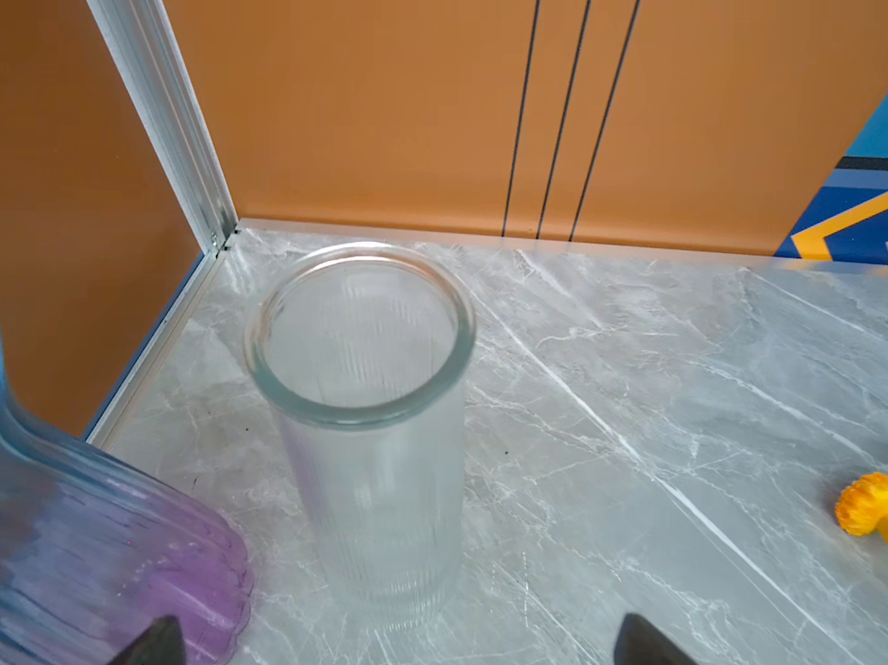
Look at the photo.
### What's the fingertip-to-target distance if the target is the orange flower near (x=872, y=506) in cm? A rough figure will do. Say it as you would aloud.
Thirty-three centimetres.

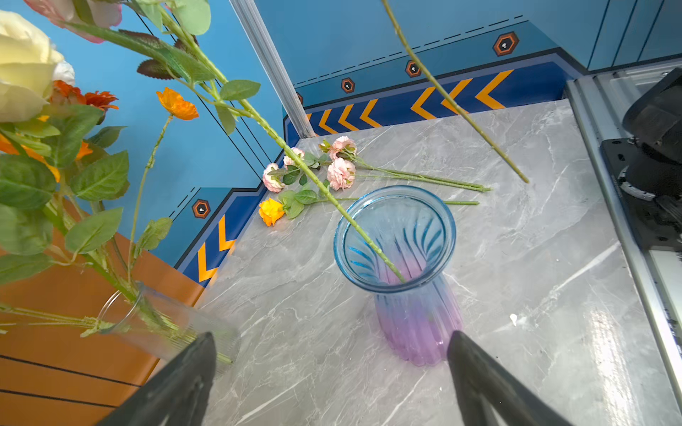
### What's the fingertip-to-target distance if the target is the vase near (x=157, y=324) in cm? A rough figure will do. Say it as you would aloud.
Thirty-seven centimetres.

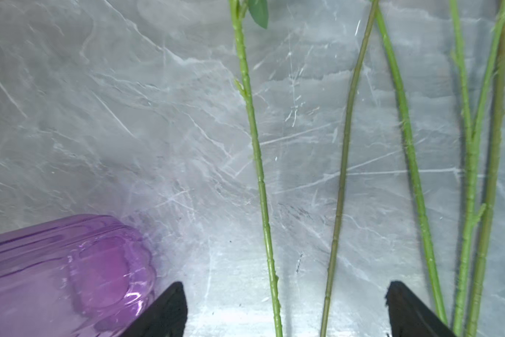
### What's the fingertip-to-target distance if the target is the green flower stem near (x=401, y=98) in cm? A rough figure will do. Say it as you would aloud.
Fifteen centimetres.

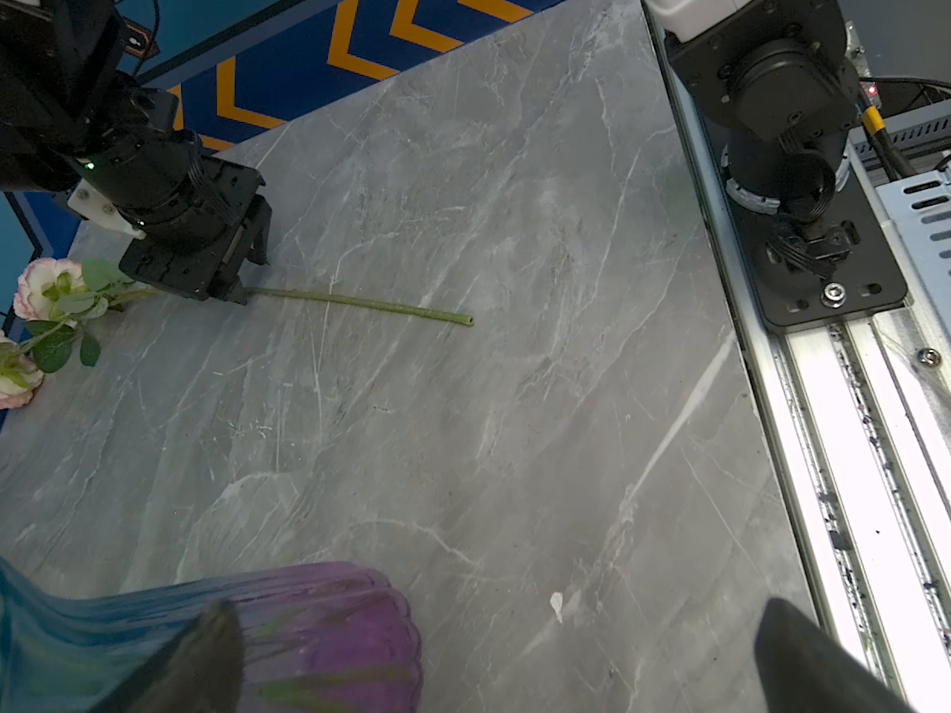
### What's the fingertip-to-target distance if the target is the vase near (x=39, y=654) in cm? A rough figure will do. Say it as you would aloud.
Thirteen centimetres.

